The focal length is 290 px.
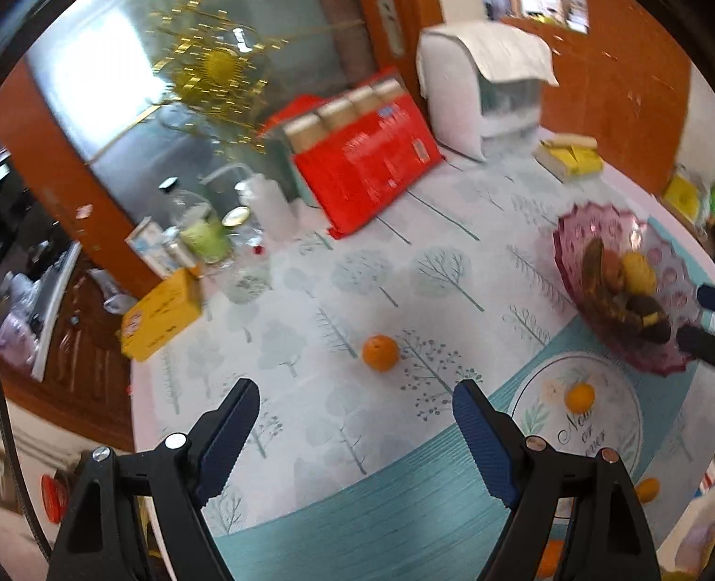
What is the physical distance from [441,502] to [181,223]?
0.549 meters

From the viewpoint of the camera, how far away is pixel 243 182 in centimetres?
44.5

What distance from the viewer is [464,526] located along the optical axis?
20.2 cm

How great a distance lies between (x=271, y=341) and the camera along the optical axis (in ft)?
1.279

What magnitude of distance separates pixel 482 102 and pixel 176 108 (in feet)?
1.801

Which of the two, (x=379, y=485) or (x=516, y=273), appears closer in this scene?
(x=379, y=485)

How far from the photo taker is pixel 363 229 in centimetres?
48.0

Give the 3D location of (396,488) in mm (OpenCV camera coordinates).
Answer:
(41, 203, 245)

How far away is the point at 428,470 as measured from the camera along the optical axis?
25.0 cm

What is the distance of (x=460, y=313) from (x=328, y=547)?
1.049 ft

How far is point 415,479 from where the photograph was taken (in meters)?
0.247

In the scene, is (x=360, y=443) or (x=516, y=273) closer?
(x=360, y=443)

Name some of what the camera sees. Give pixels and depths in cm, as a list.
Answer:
- lone orange [380, 353]: 31.1 cm
- red box [368, 167]: 43.0 cm
- desk [401, 529]: 21.6 cm
- yellow box [161, 315]: 41.6 cm
- white appliance [486, 87]: 38.6 cm

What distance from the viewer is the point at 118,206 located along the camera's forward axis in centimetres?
40.8

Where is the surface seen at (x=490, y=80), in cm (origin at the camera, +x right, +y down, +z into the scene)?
(21.4, -34.3, 33.9)

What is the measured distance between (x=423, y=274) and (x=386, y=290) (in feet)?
0.186

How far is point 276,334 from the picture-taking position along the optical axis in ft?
1.291

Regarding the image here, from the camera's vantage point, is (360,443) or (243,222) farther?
(243,222)
